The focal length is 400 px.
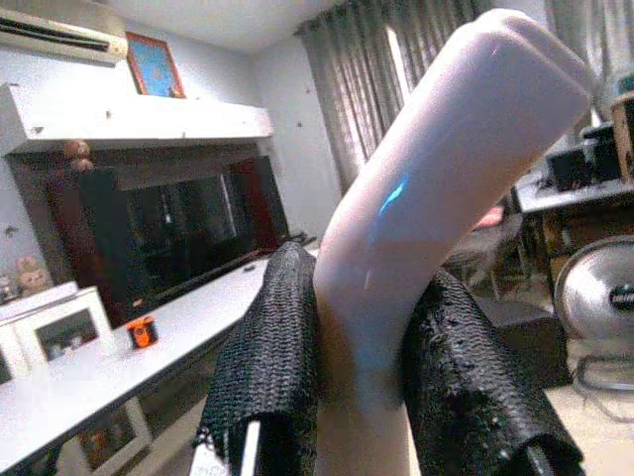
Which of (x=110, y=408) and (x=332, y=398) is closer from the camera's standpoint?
(x=332, y=398)

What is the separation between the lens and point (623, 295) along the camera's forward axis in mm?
1272

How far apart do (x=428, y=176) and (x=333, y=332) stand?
0.032 meters

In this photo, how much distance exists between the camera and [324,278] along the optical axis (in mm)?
74

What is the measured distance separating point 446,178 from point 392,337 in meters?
0.029

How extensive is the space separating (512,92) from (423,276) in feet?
0.107

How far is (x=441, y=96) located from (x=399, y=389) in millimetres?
53

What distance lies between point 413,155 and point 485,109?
1.3 centimetres

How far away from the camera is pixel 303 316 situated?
0.219 ft

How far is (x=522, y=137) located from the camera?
66 mm

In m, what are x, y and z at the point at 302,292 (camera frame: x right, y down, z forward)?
(-0.003, 0.011, 0.075)

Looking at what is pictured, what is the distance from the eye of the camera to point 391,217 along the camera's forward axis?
0.219 feet

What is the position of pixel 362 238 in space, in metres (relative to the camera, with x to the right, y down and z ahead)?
(0.008, 0.001, 0.068)

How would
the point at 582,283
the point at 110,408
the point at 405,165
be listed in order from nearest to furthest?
the point at 405,165 < the point at 110,408 < the point at 582,283

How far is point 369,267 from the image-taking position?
0.069 meters

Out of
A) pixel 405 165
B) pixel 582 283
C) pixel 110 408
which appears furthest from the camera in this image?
pixel 582 283

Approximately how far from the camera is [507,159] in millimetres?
67

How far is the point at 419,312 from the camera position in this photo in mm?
71

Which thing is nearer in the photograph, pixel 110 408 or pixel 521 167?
pixel 521 167

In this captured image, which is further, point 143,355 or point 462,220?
point 143,355

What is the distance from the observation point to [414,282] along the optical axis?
0.228 ft

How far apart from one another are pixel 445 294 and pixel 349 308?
0.018m

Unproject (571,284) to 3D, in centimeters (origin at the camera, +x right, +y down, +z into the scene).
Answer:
(87.7, 17.2, 137.6)
